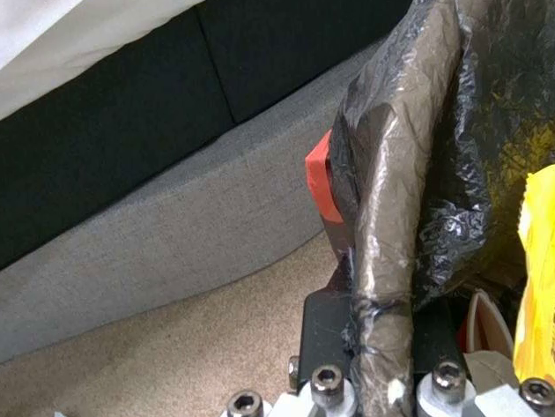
How far back from the lens is the spot at (189, 191)?
489 millimeters

How far back from the lens is the spot at (40, 19)?
330 millimeters

How far back from the lens is the spot at (236, 63)?
469 millimeters

How far back from the lens is the spot at (237, 100)?
488 millimeters

